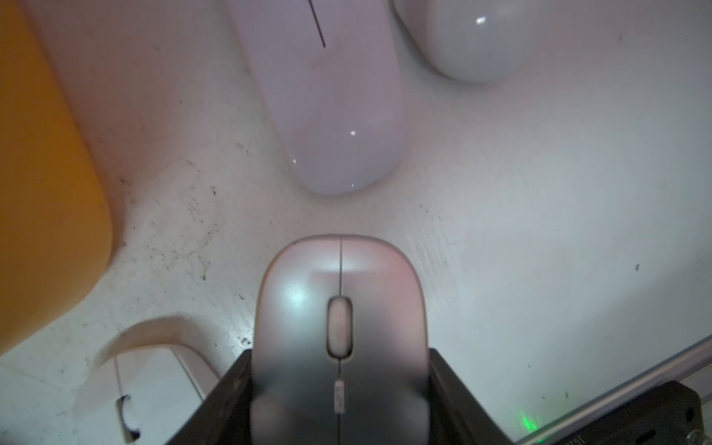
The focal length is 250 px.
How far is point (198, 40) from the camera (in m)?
0.107
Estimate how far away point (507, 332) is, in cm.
15.2
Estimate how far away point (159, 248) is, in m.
0.118
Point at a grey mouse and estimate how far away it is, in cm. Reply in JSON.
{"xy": [339, 351], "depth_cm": 7.6}
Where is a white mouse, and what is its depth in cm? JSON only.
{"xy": [317, 47], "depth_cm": 9.4}
